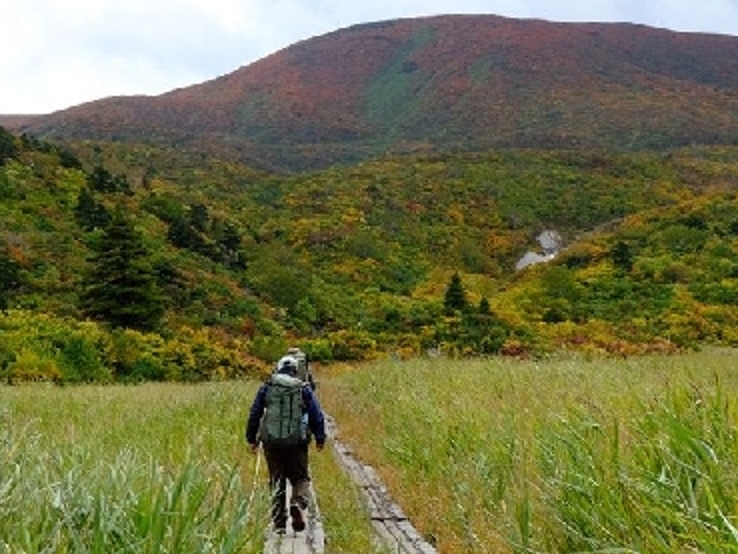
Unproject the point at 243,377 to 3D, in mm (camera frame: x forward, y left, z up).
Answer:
(27429, 4215, -3260)

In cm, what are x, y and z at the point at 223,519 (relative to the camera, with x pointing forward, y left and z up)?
(485, 85, -139)

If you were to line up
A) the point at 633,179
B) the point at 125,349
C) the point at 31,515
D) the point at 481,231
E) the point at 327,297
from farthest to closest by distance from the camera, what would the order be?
the point at 633,179, the point at 481,231, the point at 327,297, the point at 125,349, the point at 31,515

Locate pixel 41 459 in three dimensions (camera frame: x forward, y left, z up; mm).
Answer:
(4255, 1704, -937)

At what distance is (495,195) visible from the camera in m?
66.3

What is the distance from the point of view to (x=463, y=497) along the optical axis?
7024mm

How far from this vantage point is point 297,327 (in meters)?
35.6

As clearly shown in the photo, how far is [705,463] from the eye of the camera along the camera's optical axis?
4.35 meters

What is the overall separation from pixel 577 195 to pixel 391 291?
97.2 ft

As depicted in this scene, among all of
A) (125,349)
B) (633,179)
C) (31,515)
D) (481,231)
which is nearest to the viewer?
(31,515)

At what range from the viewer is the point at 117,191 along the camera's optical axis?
146ft

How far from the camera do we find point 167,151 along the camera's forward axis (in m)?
76.5

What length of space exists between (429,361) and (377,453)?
42.7 ft

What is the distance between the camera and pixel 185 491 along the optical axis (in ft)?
14.6

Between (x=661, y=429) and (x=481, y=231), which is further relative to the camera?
(x=481, y=231)

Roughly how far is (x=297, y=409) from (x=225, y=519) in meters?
2.49

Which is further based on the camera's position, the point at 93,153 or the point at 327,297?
the point at 93,153

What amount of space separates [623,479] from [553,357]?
18.9 metres

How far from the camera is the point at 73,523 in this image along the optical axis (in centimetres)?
372

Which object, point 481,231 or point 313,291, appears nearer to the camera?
point 313,291

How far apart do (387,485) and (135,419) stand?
3.85 m

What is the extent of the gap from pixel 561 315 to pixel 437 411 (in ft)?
91.9

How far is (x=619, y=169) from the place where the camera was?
75956mm
